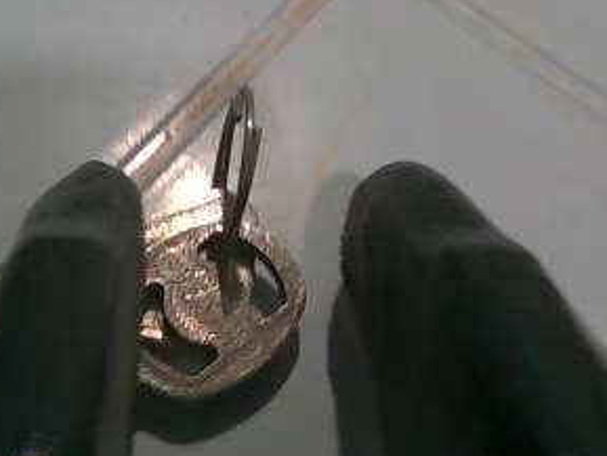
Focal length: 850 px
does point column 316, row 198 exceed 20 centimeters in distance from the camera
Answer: no
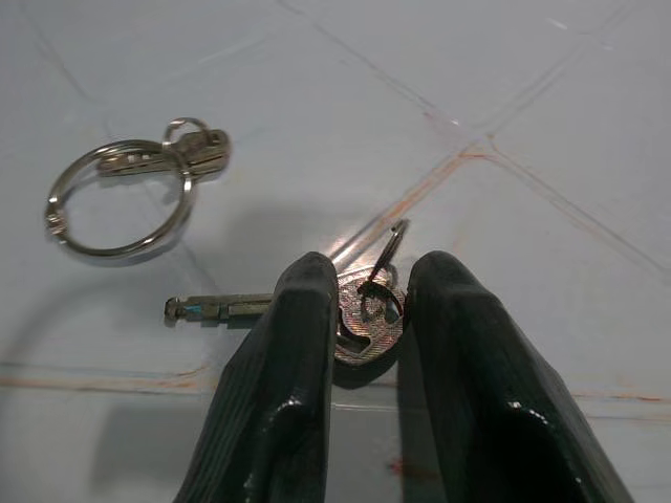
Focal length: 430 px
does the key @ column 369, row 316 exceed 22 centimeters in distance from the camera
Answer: no
